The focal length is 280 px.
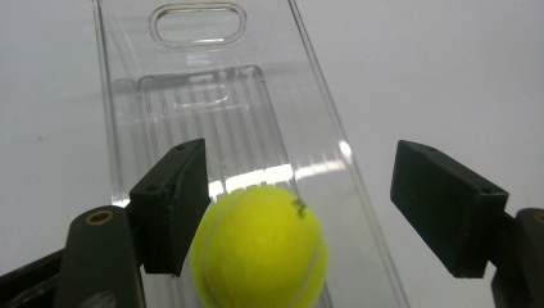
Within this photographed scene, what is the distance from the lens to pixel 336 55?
0.812 ft

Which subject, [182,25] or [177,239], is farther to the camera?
[182,25]

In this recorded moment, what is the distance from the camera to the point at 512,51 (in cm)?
29.8

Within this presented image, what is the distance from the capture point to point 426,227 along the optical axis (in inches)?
3.35

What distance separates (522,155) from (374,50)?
0.546 ft

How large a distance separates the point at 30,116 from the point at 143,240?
177mm

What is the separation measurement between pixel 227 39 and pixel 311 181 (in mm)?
135

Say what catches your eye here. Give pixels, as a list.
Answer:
- yellow tennis ball [259,247]
- clear plastic tray [199,25]

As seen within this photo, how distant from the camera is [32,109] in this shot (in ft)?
0.603

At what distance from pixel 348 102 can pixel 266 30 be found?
0.310 feet

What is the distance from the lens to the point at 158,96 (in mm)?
202

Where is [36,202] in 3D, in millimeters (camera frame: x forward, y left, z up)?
(167, 143, -29)

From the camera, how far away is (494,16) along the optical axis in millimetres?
311

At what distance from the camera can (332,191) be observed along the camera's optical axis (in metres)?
0.203

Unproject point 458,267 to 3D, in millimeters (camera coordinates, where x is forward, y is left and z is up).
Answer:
(73, -50, -30)

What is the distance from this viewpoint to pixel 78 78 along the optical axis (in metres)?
0.196

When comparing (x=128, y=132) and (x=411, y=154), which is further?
(x=128, y=132)

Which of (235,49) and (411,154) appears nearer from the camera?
(411,154)
